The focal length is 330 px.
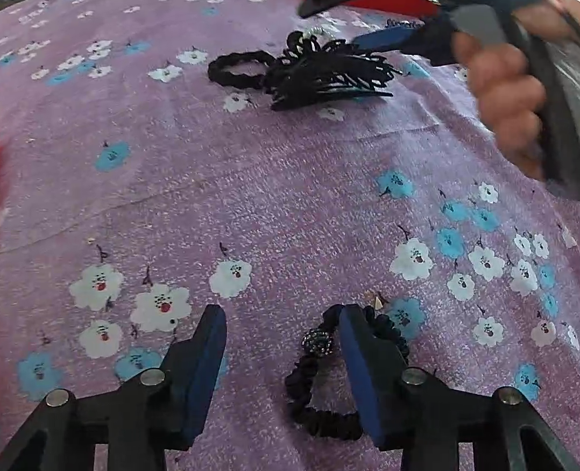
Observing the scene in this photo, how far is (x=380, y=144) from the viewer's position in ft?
0.697

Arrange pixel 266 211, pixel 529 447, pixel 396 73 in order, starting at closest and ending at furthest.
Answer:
pixel 529 447, pixel 266 211, pixel 396 73

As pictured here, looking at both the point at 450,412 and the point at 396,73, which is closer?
the point at 450,412

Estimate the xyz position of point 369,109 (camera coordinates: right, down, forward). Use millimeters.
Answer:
(61, -95, 233)

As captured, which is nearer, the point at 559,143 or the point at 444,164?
the point at 559,143

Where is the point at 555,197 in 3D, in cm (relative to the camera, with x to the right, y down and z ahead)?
(23.0, -3.1, 21.8)

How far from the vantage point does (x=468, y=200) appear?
0.198m

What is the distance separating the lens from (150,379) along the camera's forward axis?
7.5 cm

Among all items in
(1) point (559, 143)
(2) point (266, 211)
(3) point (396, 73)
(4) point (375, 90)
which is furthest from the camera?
(3) point (396, 73)

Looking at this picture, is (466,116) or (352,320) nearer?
(352,320)

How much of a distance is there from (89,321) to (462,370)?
6.96 inches

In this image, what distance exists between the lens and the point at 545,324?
15.5cm

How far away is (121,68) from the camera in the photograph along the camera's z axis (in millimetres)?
232

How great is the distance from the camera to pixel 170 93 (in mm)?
216

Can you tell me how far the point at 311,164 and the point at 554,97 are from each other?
13.9cm

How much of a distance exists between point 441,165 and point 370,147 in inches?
2.11

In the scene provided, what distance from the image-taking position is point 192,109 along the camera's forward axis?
0.685ft

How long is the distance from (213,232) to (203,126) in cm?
8.1

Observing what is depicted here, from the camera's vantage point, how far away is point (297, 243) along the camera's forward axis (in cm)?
16.3

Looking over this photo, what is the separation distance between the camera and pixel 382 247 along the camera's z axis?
0.169 meters

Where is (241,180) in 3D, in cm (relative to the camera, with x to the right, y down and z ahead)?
(-2.7, -3.0, 18.0)

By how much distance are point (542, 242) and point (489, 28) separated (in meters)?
0.155

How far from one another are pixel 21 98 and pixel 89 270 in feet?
0.682
